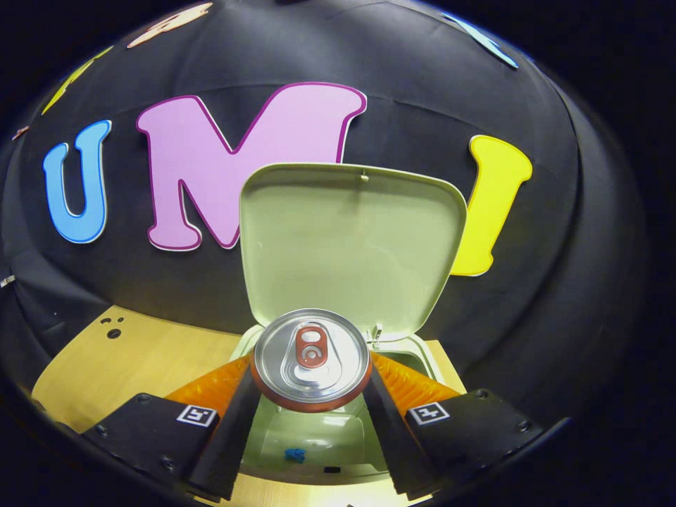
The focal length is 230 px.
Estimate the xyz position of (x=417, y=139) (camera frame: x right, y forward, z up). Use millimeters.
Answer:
(115, 261, 176)

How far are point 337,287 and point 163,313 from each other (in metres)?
0.55

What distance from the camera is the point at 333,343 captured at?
93mm

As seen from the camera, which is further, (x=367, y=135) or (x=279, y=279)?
(x=367, y=135)

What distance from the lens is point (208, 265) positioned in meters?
0.34

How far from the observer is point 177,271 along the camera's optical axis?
349mm

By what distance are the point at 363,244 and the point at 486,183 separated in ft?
0.90

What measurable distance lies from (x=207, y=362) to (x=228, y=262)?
31.1 centimetres

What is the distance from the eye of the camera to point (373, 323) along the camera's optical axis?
0.716 feet

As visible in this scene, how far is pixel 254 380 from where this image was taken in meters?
0.08

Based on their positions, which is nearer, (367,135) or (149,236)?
(367,135)

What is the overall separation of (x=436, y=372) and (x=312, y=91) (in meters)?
0.39

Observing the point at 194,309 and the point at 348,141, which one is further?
the point at 194,309

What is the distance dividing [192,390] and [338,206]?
16.2 cm

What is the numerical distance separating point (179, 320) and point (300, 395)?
57.8cm

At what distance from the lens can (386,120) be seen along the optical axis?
246 mm

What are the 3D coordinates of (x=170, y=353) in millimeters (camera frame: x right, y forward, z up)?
(-415, 400, -288)

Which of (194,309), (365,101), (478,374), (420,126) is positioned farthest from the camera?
(478,374)

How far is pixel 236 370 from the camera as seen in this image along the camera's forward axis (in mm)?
98

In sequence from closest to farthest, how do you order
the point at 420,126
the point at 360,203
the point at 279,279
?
the point at 360,203 → the point at 279,279 → the point at 420,126

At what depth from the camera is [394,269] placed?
0.19 meters

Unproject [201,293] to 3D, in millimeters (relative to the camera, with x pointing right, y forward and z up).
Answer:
(-270, 387, -90)

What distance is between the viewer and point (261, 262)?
184 millimetres
